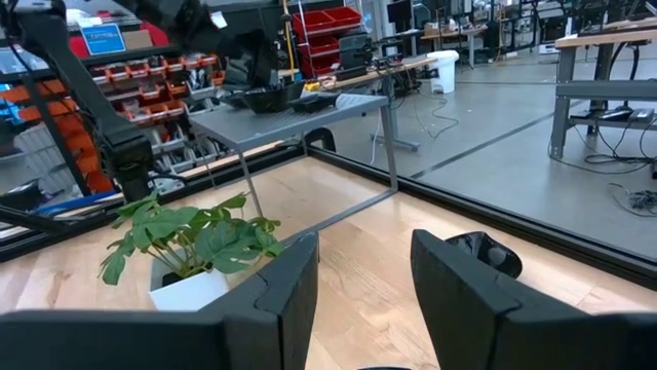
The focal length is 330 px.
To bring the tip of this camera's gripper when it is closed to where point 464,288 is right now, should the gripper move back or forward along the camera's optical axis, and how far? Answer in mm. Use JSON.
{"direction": "back", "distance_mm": 39}

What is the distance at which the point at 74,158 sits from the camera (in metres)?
2.195

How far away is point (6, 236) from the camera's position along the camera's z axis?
0.602 meters

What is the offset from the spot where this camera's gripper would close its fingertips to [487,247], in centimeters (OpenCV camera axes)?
(14.8, 4.2, 22.3)

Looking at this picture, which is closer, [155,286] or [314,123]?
[155,286]

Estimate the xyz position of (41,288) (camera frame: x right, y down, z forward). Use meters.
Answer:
(-0.407, 0.143, 0.464)

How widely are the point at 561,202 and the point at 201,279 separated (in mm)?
2182

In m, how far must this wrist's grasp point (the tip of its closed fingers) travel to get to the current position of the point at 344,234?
0.348

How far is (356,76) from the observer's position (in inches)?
103.97

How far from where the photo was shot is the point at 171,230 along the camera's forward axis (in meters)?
0.286

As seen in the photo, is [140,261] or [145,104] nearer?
[140,261]

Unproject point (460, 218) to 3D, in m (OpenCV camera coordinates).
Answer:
(0.174, 0.042, 0.438)

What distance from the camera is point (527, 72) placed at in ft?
15.894

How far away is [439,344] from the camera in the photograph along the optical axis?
0.274 feet

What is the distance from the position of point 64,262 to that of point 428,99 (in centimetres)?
470.9

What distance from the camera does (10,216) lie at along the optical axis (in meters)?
0.556

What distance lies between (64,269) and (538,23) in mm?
7122

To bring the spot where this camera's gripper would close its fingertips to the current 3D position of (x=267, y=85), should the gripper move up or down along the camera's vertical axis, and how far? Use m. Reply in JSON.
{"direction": "up", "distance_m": 0.176}

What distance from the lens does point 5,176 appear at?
146.73 inches

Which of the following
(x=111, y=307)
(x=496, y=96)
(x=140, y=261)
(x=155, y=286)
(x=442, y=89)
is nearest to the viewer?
(x=155, y=286)

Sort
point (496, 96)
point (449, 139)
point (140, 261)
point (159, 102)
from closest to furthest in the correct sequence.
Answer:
point (140, 261)
point (159, 102)
point (449, 139)
point (496, 96)

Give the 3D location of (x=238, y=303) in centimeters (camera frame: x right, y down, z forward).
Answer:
(-1.7, 2.1, 6.0)

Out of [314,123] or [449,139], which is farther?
[449,139]

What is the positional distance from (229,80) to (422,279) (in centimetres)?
52.8

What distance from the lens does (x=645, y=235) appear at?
1.543 metres

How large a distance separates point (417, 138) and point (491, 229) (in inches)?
123.59

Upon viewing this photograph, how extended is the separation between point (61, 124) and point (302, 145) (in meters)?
2.149
